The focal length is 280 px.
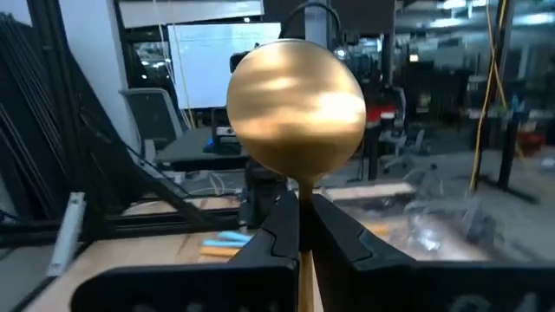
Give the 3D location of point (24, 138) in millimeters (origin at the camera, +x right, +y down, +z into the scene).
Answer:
(-2057, -135, 2207)

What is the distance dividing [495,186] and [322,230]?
3.567 m

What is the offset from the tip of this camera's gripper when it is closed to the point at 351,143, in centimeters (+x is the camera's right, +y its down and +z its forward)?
(1.3, -2.3, -1.1)

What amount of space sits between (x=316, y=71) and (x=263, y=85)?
0.019 metres

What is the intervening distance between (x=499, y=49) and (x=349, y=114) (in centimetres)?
439.0

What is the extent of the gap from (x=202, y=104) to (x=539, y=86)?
4267mm

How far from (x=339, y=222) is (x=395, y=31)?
404.3 cm

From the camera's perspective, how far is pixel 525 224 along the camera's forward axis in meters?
2.179

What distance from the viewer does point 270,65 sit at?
0.095m

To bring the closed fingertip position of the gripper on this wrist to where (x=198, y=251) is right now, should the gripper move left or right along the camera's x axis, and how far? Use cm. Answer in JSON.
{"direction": "left", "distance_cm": 17.0}

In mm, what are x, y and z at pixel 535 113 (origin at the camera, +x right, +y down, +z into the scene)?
(2274, -379, 2501)

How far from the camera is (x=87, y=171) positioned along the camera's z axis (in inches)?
21.49

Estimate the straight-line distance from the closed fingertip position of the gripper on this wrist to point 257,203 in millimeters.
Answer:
499

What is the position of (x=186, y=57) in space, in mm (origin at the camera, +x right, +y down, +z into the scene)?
(-1040, -1056, 3021)

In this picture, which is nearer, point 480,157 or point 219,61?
point 480,157

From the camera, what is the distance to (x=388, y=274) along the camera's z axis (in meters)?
0.046

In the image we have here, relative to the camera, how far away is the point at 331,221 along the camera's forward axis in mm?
80

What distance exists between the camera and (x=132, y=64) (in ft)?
10.923

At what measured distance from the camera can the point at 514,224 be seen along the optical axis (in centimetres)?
218.6

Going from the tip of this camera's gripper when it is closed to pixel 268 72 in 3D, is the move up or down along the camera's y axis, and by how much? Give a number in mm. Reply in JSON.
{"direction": "up", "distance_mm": 46}

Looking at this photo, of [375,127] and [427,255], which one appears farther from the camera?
[375,127]

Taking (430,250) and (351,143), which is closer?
(351,143)

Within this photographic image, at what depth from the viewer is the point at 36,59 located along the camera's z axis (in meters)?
2.315

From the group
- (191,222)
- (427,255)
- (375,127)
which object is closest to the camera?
(427,255)

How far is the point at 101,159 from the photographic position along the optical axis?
547 millimetres

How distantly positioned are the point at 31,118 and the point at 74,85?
2.483m

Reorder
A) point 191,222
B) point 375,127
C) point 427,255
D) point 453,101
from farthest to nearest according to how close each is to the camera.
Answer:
point 375,127
point 453,101
point 191,222
point 427,255
